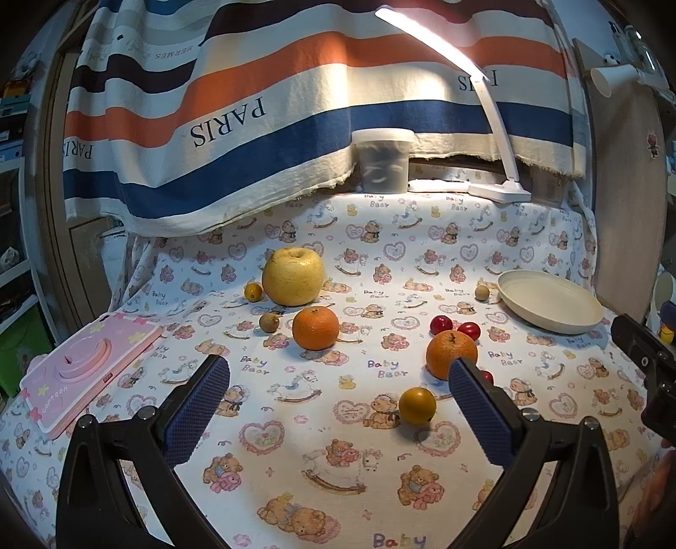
**Question:** Please compute the straight-line distance between the orange @ (315,328) and the small yellow fruit @ (416,403). Answer in a sentence.
**Answer:** As the crow flies, the orange @ (315,328) to the small yellow fruit @ (416,403) is 12.6 centimetres.

**Question:** How wide do my fingers need to spread to hold the large yellow apple? Answer in a sentence.
**Answer:** A grasp on the large yellow apple requires a jaw opening of about 8.7 centimetres.

**Question:** Let's figure out how wide the orange @ (315,328) is. Answer in a sentence.
**Answer:** The estimated width of the orange @ (315,328) is 4.8 centimetres.

